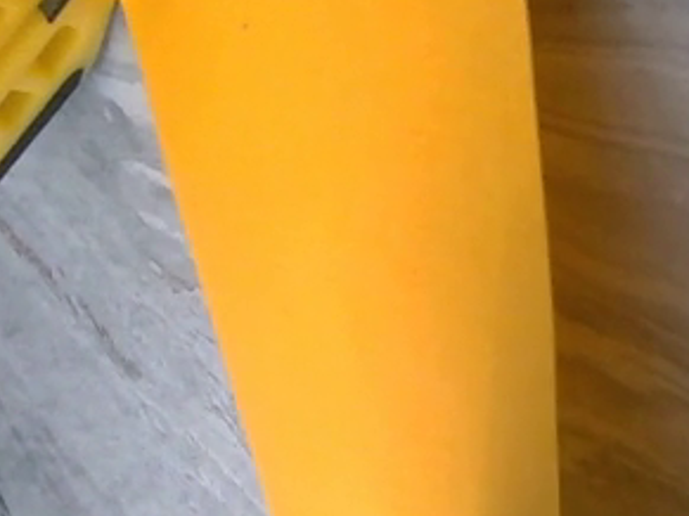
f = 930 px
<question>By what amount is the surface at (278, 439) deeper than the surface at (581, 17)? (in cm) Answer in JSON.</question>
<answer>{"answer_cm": 8.8}</answer>
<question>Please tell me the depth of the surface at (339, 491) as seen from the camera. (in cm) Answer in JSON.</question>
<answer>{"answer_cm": 14.9}</answer>
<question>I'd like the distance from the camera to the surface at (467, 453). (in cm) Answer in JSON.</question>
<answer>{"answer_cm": 11.1}</answer>
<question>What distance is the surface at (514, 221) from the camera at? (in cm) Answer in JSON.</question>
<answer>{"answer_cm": 8.9}</answer>
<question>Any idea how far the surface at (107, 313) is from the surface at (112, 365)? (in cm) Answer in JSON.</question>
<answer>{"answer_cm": 2.1}</answer>
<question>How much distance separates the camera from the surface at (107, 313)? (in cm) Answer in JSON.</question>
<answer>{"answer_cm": 23.7}</answer>
